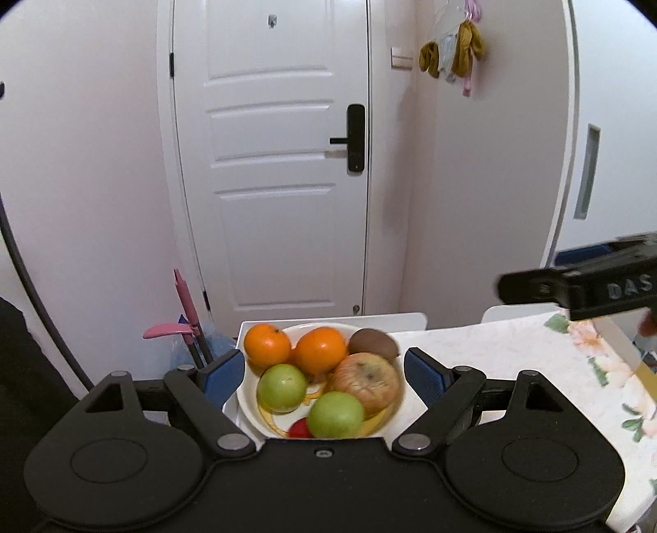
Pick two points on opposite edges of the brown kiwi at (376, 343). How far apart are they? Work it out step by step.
True span ~ 6.3 cm
Edge pixels: (350, 338), (399, 349)
Apparent span = sqrt((399 - 350)**2 + (349 - 338)**2) = 50 px
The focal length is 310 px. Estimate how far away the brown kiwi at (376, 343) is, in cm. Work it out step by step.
Distance = focal length * true span / apparent span = 310 * 6.3 / 50 = 39.1 cm
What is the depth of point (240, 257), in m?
1.342
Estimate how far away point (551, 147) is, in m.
0.421
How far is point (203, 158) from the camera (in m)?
1.099
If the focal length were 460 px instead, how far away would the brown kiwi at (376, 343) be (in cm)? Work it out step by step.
Distance = focal length * true span / apparent span = 460 * 6.3 / 50 = 58.0 cm
